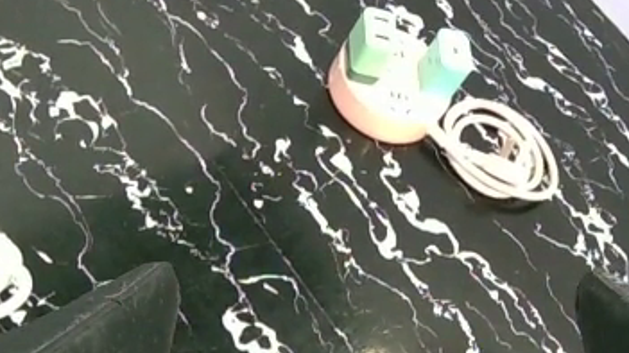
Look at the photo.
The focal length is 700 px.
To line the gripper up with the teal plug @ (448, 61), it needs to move 48 millimetres to the right.
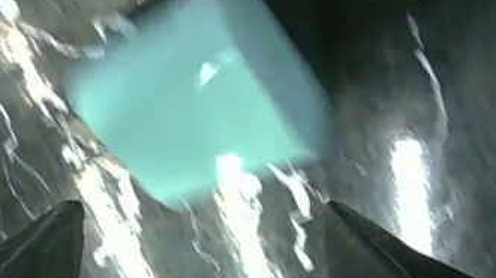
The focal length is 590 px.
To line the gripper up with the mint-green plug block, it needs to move 2 millimetres to the right.
